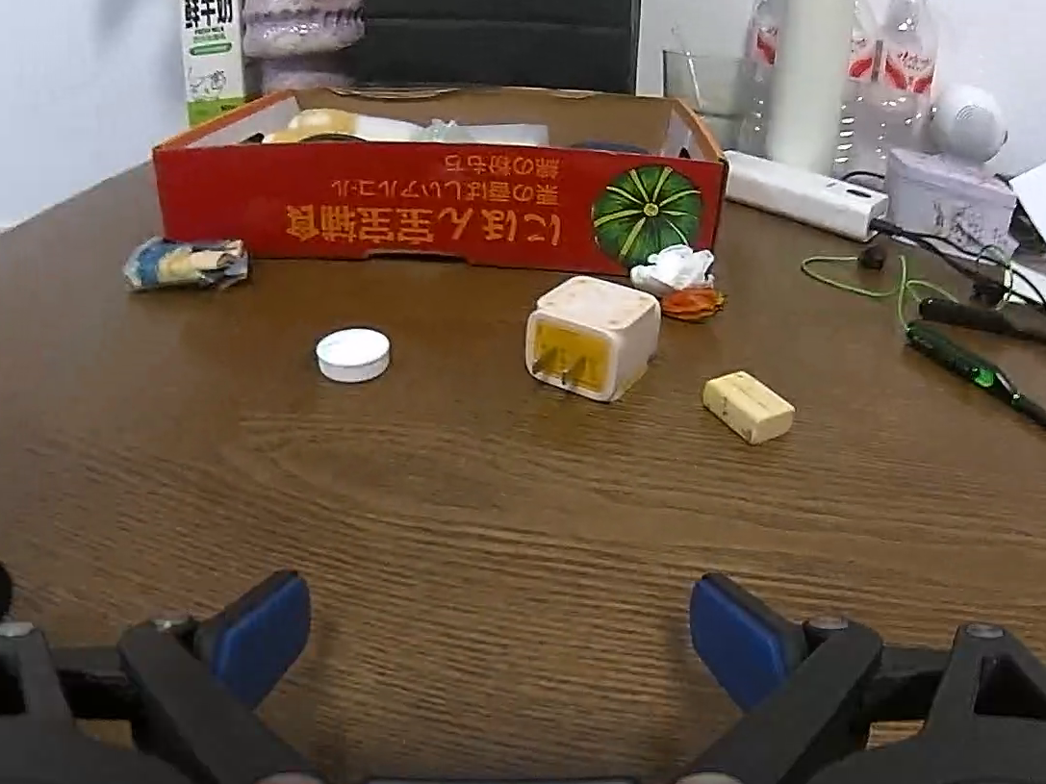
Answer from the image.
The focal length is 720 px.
[request] To reach the crumpled blue-yellow wrapper from the image centre, should the gripper move towards or away from the image's left edge?
[reply] Towards
[request] Suppose a toy car drives from the crumpled blue-yellow wrapper straight to the photo's right side. Does it have to cross the middle of the photo?
[reply] Yes
[request] Gust hitting the pale yellow block at pixel (x=749, y=405) on its outward-facing side: would it move left or right in the photo?
[reply] Left
[request] If the image were spun half a turn in its own plane, would the white round cap at pixel (x=354, y=355) lie to the left or right of the cream cube charger?
[reply] Right
[request] If a hand at the photo's centre reaches for the white round cap at pixel (x=354, y=355), does it go left or right?
[reply] Left
[request] If the robot grabbed the pale yellow block at pixel (x=749, y=405) when it meant to grab the cream cube charger, did it err to the right or left?
[reply] Right
